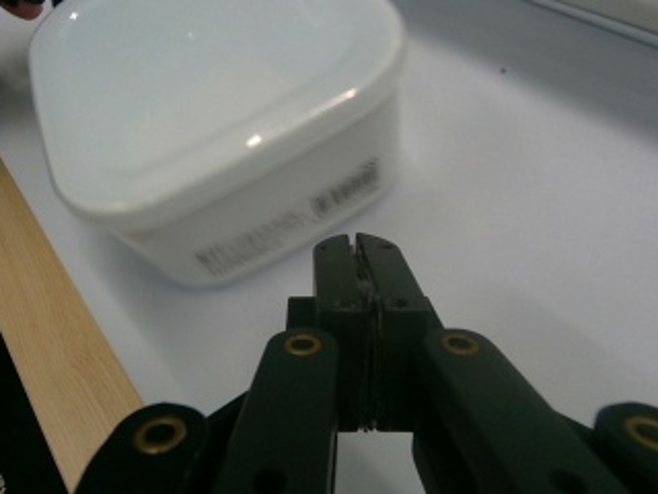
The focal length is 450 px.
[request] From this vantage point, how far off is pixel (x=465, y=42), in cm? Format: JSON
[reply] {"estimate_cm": 21.0}
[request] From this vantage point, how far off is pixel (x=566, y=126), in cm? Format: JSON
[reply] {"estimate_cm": 17.7}
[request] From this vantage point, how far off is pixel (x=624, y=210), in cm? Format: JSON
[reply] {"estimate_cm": 15.7}
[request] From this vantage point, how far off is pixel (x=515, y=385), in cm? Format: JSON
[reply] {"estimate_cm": 6.1}
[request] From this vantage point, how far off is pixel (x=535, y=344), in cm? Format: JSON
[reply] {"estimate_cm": 14.2}
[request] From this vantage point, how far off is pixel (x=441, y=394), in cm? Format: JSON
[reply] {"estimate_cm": 6.3}
